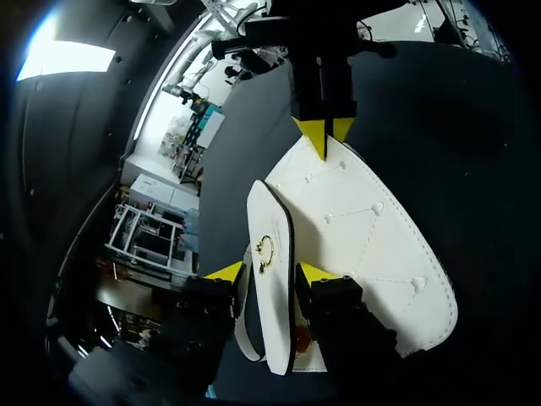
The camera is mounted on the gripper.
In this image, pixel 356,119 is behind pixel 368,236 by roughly 3.9 inches.
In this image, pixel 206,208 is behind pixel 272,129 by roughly 9.5 inches.
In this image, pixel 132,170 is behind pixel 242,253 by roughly 154.6 inches.
